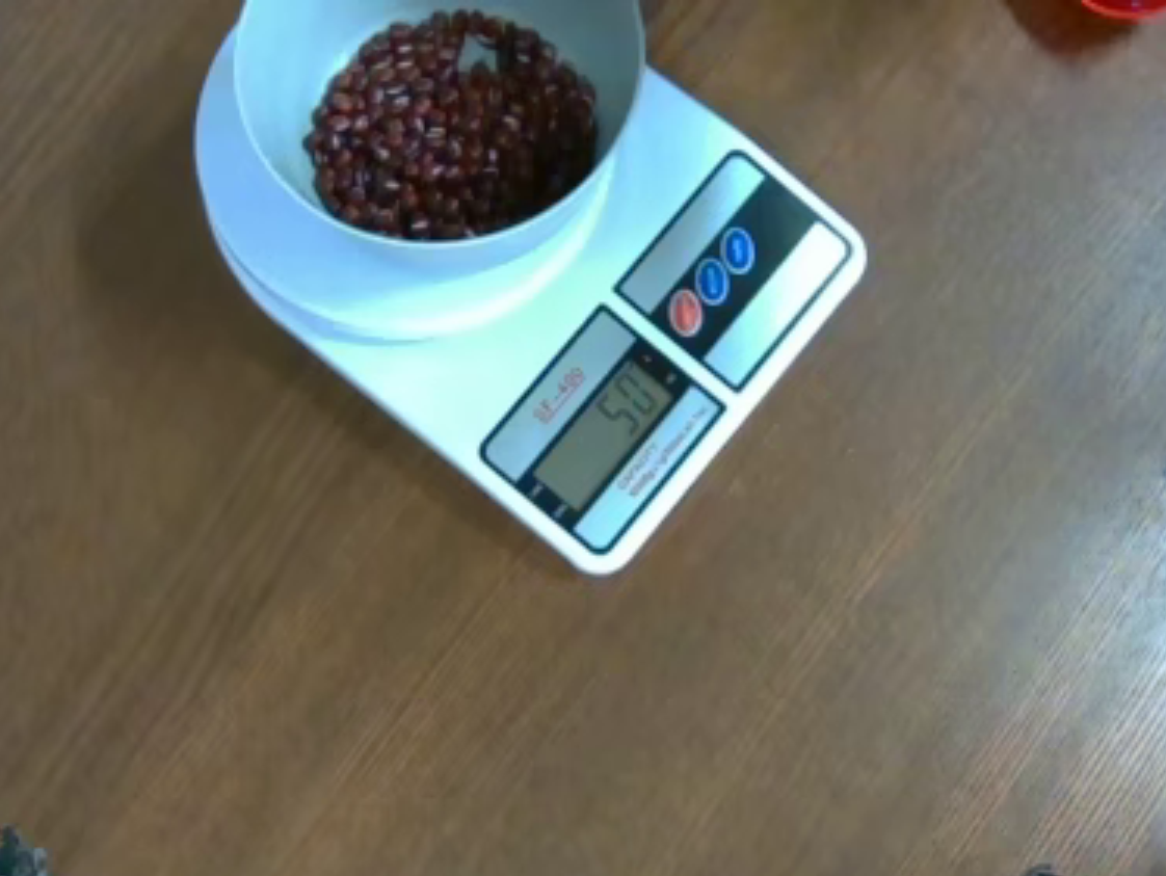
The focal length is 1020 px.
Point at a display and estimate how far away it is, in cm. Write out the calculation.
Location: (612, 425)
Opposite edges: (556, 492), (653, 378)
Size in pixels = √((653 - 556)² + (492 - 378)²) = 150 px
Real size ≈ 5.1 cm
Distance = focal length × real size / size in pixels = 1020 × 5.1 / 150 = 34.7 cm
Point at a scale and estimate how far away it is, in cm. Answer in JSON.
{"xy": [578, 369], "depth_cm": 34.3}
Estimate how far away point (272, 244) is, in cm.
33.1
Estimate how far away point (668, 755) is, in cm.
34.4
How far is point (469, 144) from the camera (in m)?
0.32
